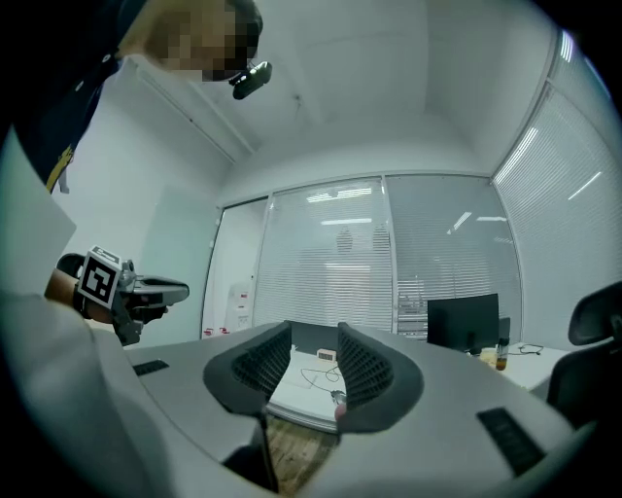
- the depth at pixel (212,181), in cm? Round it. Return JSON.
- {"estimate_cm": 211}
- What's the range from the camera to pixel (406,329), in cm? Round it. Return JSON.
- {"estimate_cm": 93}
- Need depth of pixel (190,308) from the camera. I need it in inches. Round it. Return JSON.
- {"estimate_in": 66}
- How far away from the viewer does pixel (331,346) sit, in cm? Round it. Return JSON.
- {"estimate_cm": 104}
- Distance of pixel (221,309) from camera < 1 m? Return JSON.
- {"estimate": false}
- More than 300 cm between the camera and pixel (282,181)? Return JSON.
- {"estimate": false}
